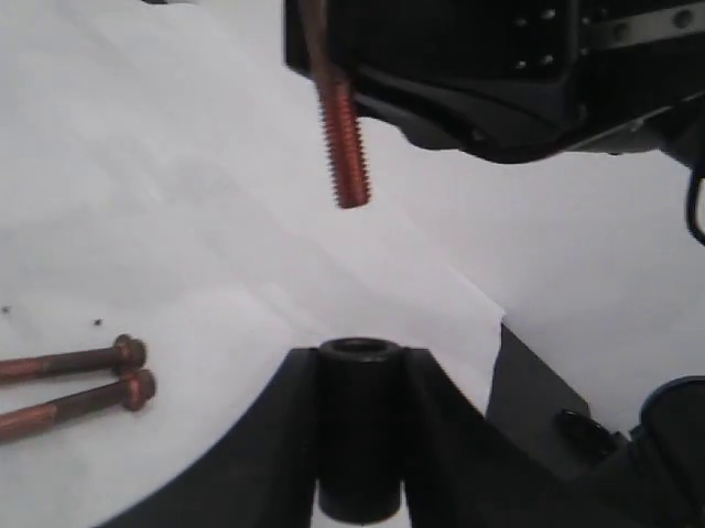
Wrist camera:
**Is it more than 4cm from the camera to the black sleeve at (x=359, y=429)? (yes/no)**
Yes

**Farther one, the point at (x=296, y=476) or the point at (x=678, y=418)?**
The point at (x=678, y=418)

**I need to know: is the point at (x=134, y=374) over 50cm from the camera? (yes/no)**
No

